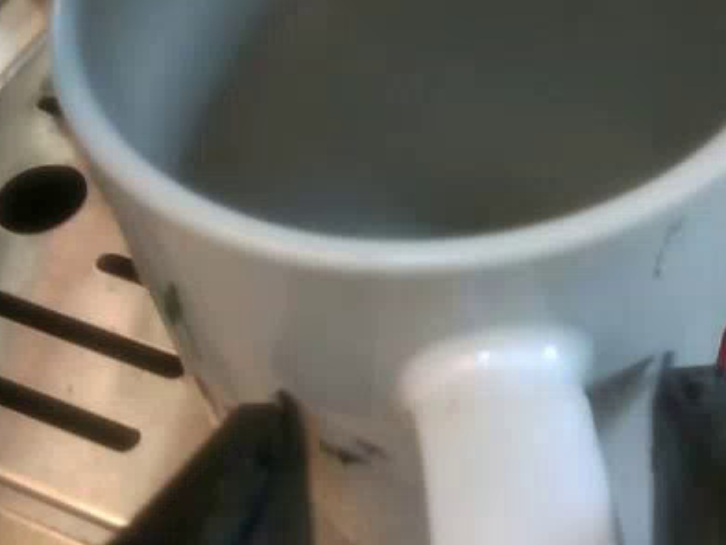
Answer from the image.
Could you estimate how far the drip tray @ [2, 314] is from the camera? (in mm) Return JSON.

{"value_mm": 223}

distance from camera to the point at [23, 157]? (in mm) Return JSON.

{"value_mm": 246}

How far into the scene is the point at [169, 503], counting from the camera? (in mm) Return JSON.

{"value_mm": 101}

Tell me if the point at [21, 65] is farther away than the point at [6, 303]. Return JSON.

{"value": true}

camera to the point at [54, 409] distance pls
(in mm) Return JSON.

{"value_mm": 209}

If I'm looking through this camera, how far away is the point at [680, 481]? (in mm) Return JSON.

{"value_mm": 113}

